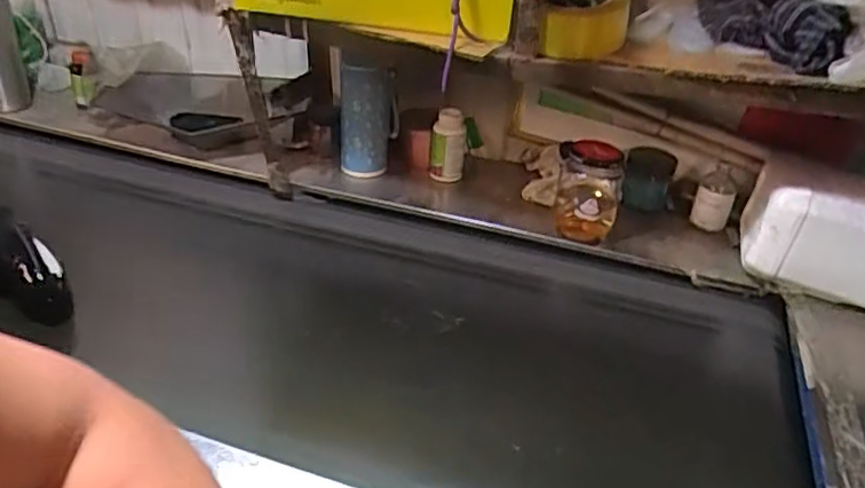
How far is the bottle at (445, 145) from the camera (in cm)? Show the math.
Endpoints: (450, 107), (446, 183)
Physical size ≈ 11.7 cm
Size in pixels = √((450 − 446)² + (183 − 107)²) = 76 px
Focal length ≈ 690 px
Distance from the camera = focal length × physical size ÷ size in pixels = 690 × 11.7 ÷ 76 = 106.2 cm
